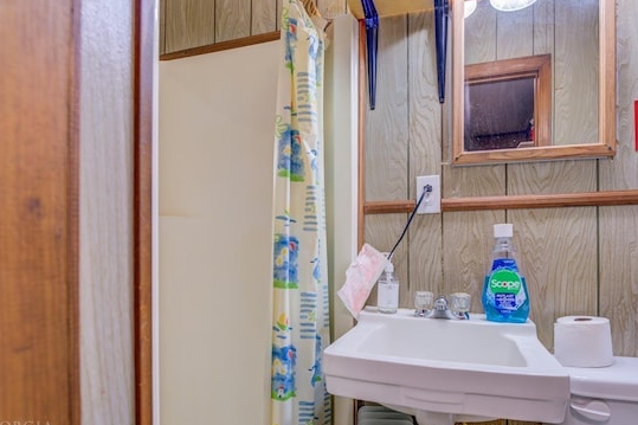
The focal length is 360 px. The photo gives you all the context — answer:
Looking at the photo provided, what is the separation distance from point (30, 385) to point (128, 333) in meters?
0.08

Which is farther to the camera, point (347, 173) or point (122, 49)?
point (347, 173)

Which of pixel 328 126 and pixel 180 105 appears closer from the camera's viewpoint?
pixel 328 126

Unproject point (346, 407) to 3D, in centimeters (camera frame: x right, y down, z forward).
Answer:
(8, 58, 105)

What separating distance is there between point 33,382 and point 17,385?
1cm

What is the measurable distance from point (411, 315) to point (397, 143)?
1.74ft

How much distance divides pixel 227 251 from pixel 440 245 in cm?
74

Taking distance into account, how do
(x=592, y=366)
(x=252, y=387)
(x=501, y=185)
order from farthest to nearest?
(x=252, y=387)
(x=501, y=185)
(x=592, y=366)

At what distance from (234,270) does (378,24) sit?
97 cm

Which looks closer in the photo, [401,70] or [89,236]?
[89,236]

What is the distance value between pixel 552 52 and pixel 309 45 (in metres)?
0.69

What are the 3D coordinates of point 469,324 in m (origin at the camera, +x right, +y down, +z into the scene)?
(0.40, 0.30, 0.93)

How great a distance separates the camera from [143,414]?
1.17 ft

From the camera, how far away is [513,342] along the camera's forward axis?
863 millimetres

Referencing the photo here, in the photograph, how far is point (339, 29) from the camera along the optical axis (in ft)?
3.82

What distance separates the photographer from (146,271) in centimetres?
36

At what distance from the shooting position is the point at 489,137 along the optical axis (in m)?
1.03

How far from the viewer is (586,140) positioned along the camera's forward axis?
0.93 m

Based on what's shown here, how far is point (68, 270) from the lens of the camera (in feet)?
0.95

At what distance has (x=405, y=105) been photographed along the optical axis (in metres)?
1.14

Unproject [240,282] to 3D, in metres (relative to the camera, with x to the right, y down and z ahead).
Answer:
(-0.27, 0.25, 1.29)

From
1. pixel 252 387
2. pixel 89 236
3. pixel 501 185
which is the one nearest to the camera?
pixel 89 236

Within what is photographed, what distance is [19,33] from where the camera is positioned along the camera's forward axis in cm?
26
